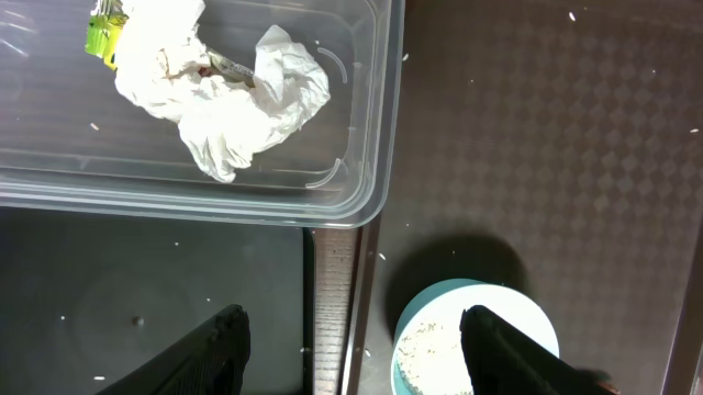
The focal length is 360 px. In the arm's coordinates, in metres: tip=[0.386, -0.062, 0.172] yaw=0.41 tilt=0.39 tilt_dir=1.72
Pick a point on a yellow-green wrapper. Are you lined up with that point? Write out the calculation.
Yellow-green wrapper: at (104, 26)
Going straight down, the gripper lands at: (328, 222)
Offset right in the image: about -0.138 m
Offset up in the image: about 0.126 m
Image right, in the arm's axes = (cos(yaw), sin(yaw)) = (cos(0.41), sin(0.41)) = (0.917, 0.399)
Image up, in the arm's axes = (-sin(yaw), cos(yaw)) = (-0.399, 0.917)
Move = offset right * image right + offset up * image up = -0.138 * (0.917, 0.399) + 0.126 * (-0.399, 0.917) = (-0.177, 0.060) m
Target = tip + move = (0.386, -0.062) + (-0.177, 0.060) = (0.209, -0.002) m
Length of the move = sqrt((-0.177)^2 + 0.060^2) = 0.187 m
Lined up (within 0.02 m)? 0.187 >= 0.02, so no
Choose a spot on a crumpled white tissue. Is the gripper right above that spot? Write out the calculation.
Crumpled white tissue: at (220, 89)
Going straight down, the gripper lands at: (328, 222)
Offset right in the image: about -0.062 m
Offset up in the image: about 0.085 m
Image right, in the arm's axes = (cos(yaw), sin(yaw)) = (cos(0.41), sin(0.41)) = (0.917, 0.399)
Image up, in the arm's axes = (-sin(yaw), cos(yaw)) = (-0.399, 0.917)
Move = offset right * image right + offset up * image up = -0.062 * (0.917, 0.399) + 0.085 * (-0.399, 0.917) = (-0.091, 0.053) m
Target = tip + move = (0.386, -0.062) + (-0.091, 0.053) = (0.295, -0.009) m
Length of the move = sqrt((-0.091)^2 + 0.053^2) = 0.105 m
Lined up (within 0.02 m)? 0.105 >= 0.02, so no
